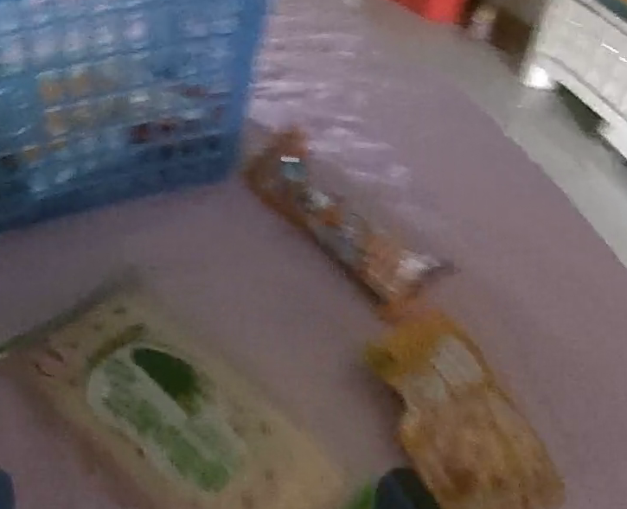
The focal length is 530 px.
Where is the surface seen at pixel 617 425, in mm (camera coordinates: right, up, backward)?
(140, -67, -199)

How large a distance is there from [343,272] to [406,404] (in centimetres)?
6.6

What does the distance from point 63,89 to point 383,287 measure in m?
0.145

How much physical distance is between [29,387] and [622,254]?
120.9 cm

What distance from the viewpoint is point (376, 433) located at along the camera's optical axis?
0.175 metres

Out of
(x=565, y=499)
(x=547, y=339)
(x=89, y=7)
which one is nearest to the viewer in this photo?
(x=89, y=7)

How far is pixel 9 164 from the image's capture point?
17.2 centimetres

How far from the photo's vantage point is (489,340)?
0.215m

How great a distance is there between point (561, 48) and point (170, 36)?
155.2 cm

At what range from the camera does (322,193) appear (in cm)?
24.9

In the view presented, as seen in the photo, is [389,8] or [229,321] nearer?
[229,321]

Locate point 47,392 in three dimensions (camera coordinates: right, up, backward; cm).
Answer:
(-9.0, -4.6, -16.0)

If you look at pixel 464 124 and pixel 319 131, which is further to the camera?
pixel 464 124

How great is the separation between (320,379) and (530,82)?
64.02 inches

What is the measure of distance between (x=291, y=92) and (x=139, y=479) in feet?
0.829

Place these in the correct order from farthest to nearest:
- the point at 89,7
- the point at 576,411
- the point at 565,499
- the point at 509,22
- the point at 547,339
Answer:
the point at 509,22 → the point at 547,339 → the point at 576,411 → the point at 565,499 → the point at 89,7

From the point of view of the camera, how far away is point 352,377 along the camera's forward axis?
19.0cm

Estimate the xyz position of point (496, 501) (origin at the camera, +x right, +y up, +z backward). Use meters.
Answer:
(0.068, -0.081, -0.162)

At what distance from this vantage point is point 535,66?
148.3 cm

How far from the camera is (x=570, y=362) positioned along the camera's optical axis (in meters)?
0.217

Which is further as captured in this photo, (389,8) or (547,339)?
(389,8)

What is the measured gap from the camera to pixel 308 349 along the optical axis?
195 mm

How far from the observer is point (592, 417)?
0.652 feet
